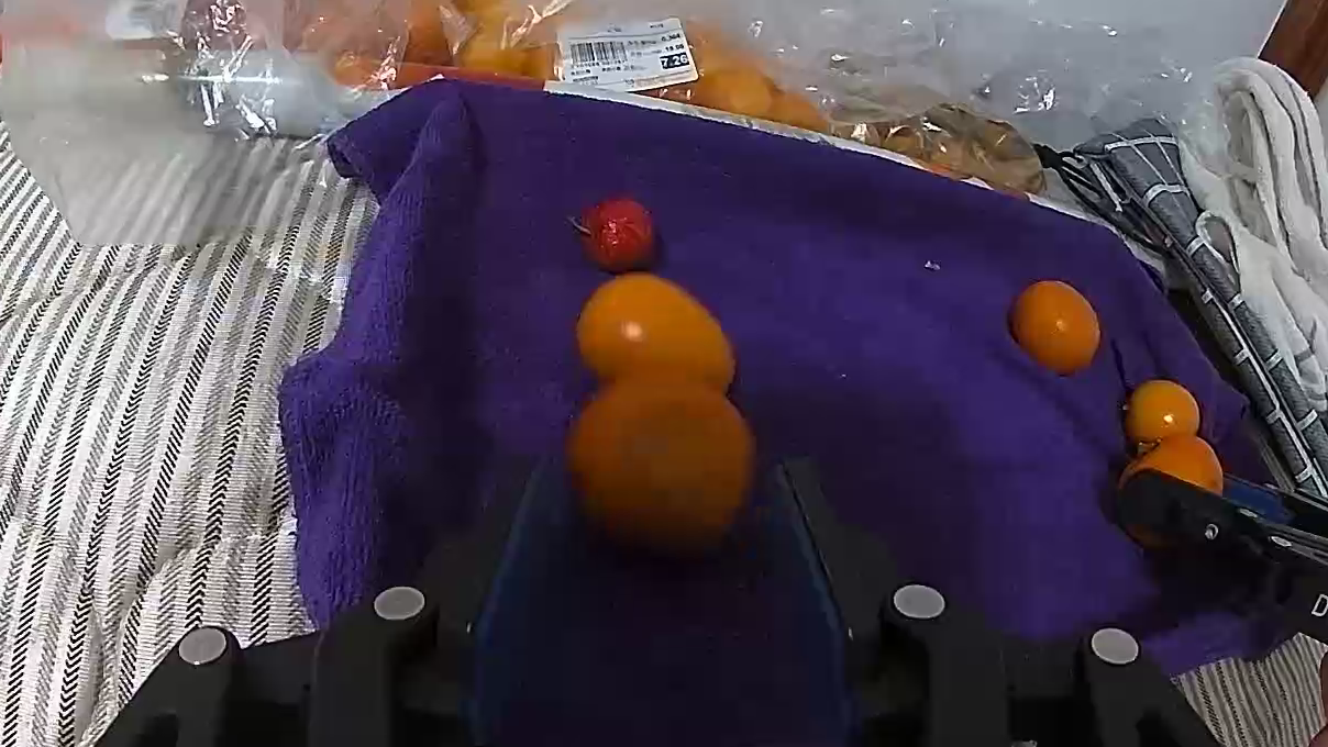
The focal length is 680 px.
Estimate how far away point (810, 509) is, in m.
0.096
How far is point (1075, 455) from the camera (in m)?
0.214
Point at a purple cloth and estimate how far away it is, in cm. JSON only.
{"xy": [861, 286], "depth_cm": 24.8}
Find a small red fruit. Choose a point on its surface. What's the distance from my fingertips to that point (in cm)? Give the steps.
Where the fingertips would meet: at (656, 477), depth ≈ 13.1 cm
Small red fruit: at (616, 231), depth ≈ 20.4 cm
Forward = object depth - fingertip depth = 20.4 - 13.1 = 7.3 cm
Right of the fingertips ≈ -1.2 cm
Down from the fingertips ≈ -5.6 cm
Distance = √(forward² + right² + down²) = √(7.3² + (-1.2)² + (-5.6)²) = 9.3 cm
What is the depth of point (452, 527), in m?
0.129
